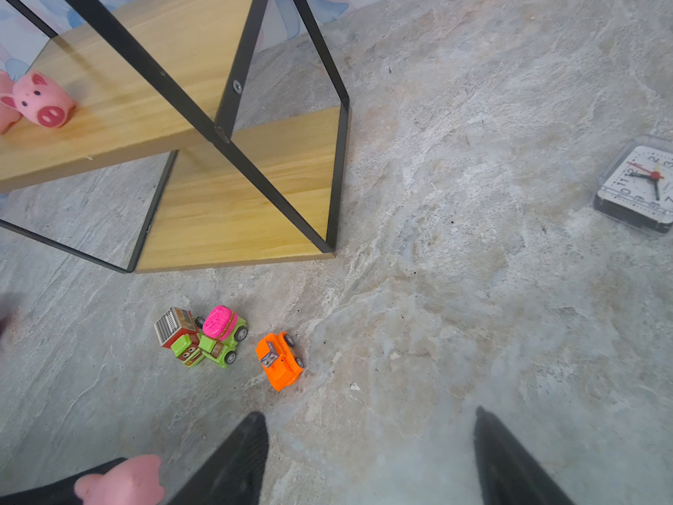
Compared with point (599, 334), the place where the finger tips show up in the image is lower.
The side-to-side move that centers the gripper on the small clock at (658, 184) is 219 mm right.
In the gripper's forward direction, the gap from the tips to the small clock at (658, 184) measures 166 mm.
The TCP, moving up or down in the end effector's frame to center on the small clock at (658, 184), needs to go 22 mm up.
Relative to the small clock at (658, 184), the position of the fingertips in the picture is lower.
